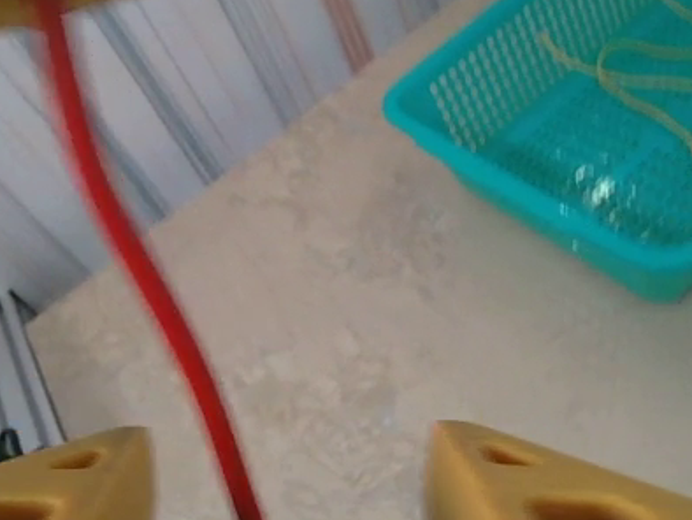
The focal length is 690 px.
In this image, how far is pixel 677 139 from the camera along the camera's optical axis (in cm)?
54.6

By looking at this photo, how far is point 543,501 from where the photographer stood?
0.248 ft

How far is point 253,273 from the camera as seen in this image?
2.016 ft

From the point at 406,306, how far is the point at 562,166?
17.1 centimetres

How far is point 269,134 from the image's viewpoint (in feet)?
2.629

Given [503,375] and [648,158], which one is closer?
[503,375]

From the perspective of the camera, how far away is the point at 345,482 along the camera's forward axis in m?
0.475

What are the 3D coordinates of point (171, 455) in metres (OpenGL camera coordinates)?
(-0.134, -0.149, -0.531)

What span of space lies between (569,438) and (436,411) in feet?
0.280

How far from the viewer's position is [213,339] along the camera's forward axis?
22.99 inches

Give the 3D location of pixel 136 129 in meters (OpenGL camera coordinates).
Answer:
(-0.219, 0.136, -0.699)

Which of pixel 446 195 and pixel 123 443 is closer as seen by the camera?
pixel 123 443

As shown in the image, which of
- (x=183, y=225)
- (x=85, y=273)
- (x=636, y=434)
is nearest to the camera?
(x=636, y=434)

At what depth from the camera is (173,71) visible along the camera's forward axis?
2.259 feet

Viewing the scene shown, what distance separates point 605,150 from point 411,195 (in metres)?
0.158

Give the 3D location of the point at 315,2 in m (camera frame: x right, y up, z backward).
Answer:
(-0.034, 0.283, -0.741)

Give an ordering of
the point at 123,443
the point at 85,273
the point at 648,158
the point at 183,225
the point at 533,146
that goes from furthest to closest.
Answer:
the point at 85,273 > the point at 183,225 > the point at 533,146 > the point at 648,158 > the point at 123,443

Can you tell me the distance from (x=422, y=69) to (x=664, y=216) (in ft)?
0.673

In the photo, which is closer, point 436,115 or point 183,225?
point 436,115

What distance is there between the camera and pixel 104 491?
0.238ft

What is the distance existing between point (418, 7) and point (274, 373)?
504 mm

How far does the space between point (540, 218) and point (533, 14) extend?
232mm

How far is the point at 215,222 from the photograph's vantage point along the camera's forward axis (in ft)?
2.205
